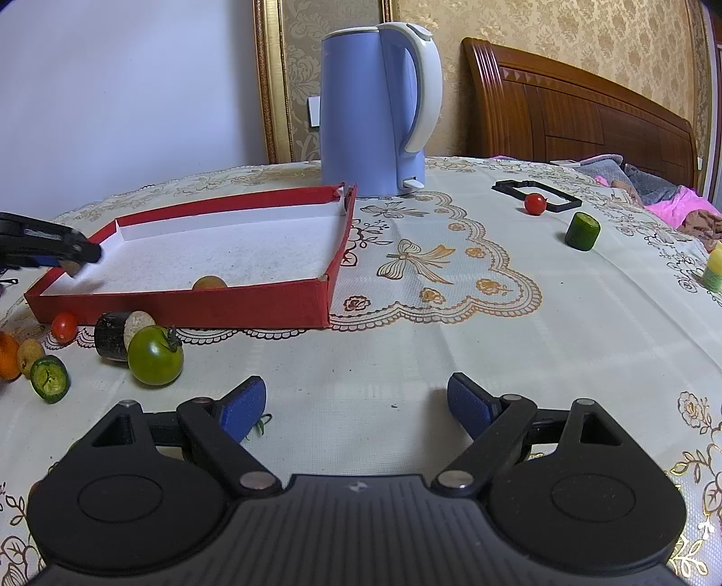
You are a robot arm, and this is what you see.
Q1. I'm trying to figure out if the point at (167, 72) or the tablecloth seen at (451, 325) is closer to the camera. Which?
A1. the tablecloth seen at (451, 325)

Q2. Estimate the distance that separates the tablecloth seen at (451, 325) and the point at (634, 361).
A2. 5.0 inches

Q3. Give me the range from the camera to the point at (634, 361).
A3. 6.2 inches

Q4. Is the distance from the camera to the point at (173, 200) smaller than the distance from the camera to the point at (302, 395)? Return a boolean.
A4. false

